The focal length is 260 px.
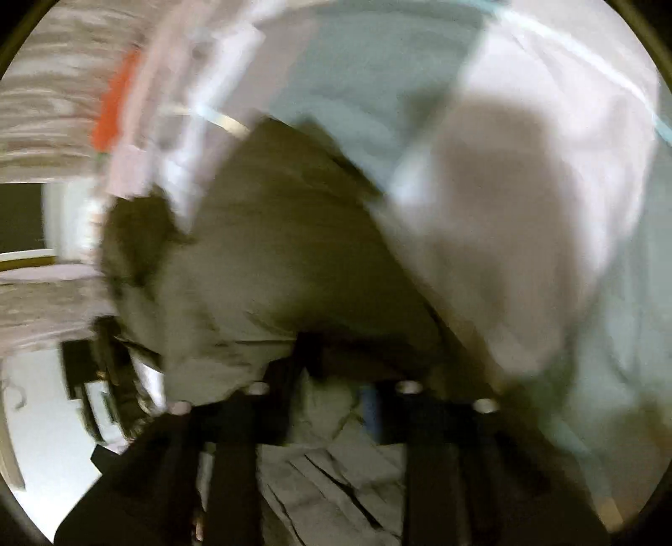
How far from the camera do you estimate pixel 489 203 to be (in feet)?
0.373

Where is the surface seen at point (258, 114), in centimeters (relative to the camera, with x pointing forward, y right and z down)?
(22.0, -7.6, -16.3)

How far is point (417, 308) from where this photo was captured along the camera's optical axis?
0.136 meters

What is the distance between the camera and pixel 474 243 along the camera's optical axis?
4.74 inches

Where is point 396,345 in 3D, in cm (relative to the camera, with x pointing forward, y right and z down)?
(13.3, 3.4, 3.8)

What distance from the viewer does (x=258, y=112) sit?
0.219 m

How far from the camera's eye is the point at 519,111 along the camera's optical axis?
0.301ft

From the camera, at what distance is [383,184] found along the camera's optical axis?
0.490 ft

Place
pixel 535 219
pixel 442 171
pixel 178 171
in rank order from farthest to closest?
1. pixel 178 171
2. pixel 442 171
3. pixel 535 219

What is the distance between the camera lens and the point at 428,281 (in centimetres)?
13.7

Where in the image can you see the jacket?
[273,251]

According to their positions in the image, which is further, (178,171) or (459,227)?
(178,171)

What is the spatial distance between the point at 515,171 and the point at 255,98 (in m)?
0.254

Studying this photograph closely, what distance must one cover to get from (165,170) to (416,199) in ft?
1.656

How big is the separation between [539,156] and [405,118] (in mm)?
84

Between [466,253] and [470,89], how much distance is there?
0.326ft

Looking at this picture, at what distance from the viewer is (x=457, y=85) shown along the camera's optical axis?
0.111 meters

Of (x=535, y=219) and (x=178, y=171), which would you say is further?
(x=178, y=171)
